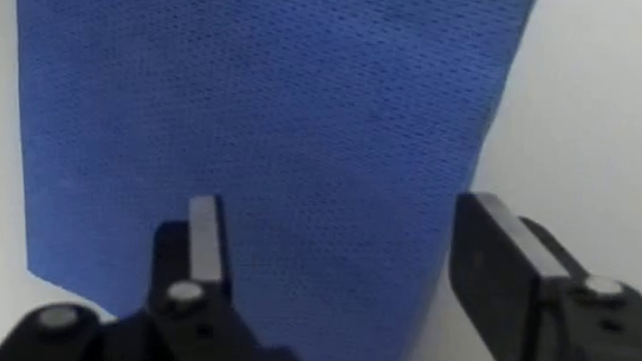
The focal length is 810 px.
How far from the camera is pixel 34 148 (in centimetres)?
36.8

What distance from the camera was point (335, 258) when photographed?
0.322 meters

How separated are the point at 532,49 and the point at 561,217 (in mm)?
58

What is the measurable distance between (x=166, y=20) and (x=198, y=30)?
0.048 ft

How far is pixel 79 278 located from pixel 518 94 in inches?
9.61

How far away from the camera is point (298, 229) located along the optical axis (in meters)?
0.322

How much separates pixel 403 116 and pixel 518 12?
52 mm

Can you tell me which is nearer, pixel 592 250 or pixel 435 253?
pixel 592 250

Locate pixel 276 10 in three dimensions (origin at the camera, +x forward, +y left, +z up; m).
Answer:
(0.273, 0.016, 0.058)

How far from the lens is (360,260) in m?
0.317

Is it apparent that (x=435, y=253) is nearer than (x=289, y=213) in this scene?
Yes

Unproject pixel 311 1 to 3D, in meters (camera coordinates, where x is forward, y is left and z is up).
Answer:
(0.267, 0.004, 0.059)

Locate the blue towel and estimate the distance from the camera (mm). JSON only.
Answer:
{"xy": [253, 40], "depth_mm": 284}

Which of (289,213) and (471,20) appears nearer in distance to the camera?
(471,20)

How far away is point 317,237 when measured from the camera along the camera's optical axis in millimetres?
320

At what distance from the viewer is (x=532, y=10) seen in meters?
0.244

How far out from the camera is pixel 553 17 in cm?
24.2

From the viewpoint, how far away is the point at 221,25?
0.287m
